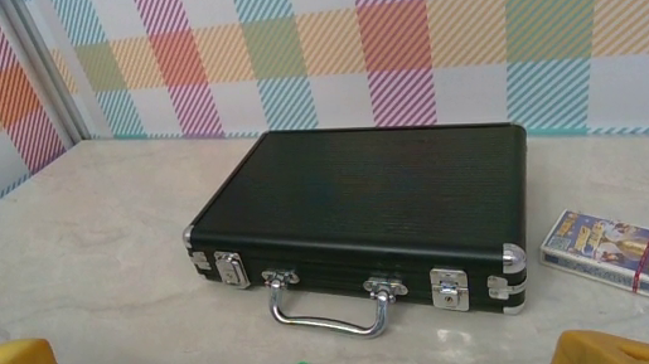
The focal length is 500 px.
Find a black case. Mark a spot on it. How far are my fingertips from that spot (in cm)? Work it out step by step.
Where the fingertips would meet: at (301, 363), depth ≈ 9.3 cm
Black case: at (416, 207), depth ≈ 41.8 cm
Ahead = object depth - fingertip depth = 41.8 - 9.3 = 32.5 cm
Right of the fingertips ≈ 10.2 cm
Down from the fingertips ≈ -0.9 cm
Straight-line distance = √(ahead² + right² + down²) = √(32.5² + 10.2² + (-0.9)²) = 34.1 cm
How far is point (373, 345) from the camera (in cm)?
38.9
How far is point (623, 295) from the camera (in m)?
0.372
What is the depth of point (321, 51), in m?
0.680
